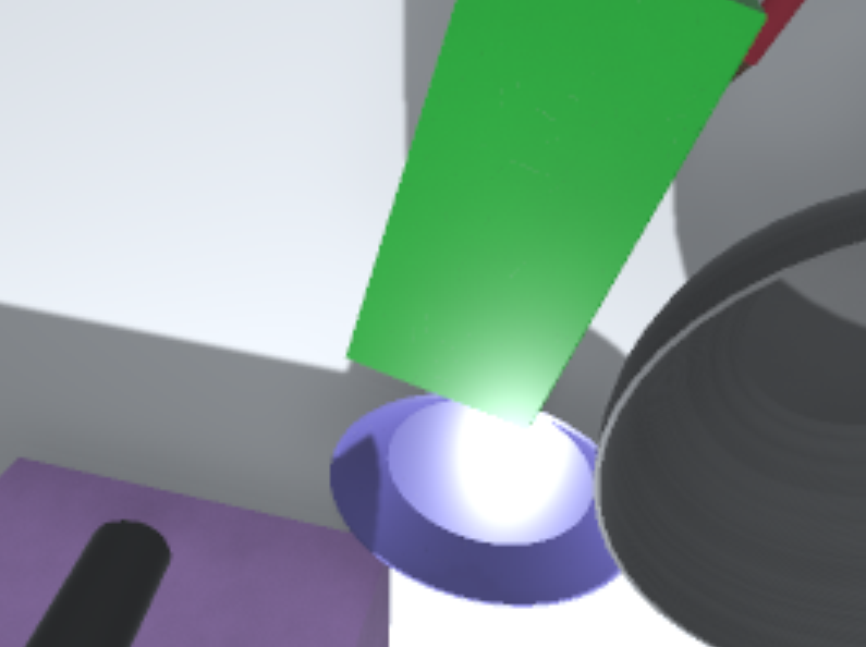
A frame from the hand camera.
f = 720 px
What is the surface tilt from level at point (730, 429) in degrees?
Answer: around 42 degrees
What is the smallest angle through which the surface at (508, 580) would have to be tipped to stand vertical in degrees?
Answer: around 44 degrees
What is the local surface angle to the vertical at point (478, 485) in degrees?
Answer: around 90 degrees
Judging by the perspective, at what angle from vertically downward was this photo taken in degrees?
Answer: around 40 degrees
